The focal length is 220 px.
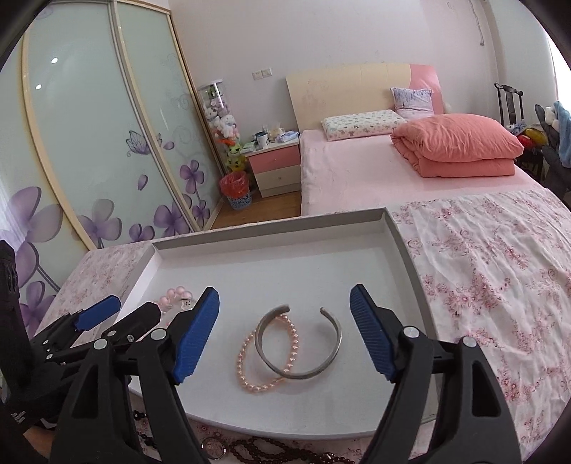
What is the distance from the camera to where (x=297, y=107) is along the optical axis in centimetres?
172.7

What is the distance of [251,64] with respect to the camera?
5.106 ft

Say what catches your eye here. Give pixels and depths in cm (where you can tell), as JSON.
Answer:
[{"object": "wide silver cuff", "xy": [303, 348], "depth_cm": 15.7}, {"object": "floral pink cloth", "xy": [493, 271]}, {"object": "pink pearl bracelet", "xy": [266, 353]}]

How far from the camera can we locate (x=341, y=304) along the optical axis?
18.1 cm

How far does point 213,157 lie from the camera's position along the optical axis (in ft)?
6.718

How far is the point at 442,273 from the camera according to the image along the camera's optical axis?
0.562 ft

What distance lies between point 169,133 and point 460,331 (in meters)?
1.818

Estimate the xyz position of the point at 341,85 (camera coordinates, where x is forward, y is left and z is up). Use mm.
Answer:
(1570, -490, 1272)

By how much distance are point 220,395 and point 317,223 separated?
0.197m

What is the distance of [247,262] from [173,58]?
2177mm

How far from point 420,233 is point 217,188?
2.071 meters

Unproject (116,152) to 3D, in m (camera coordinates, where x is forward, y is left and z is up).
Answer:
(0.924, 0.962, 0.450)

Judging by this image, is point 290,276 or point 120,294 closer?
point 290,276

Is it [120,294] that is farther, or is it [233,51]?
[233,51]

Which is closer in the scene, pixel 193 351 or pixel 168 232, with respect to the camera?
pixel 193 351

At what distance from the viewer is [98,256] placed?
15.84 inches

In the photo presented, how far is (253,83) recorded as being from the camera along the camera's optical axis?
1.676 m

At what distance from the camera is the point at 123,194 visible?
38.82 inches
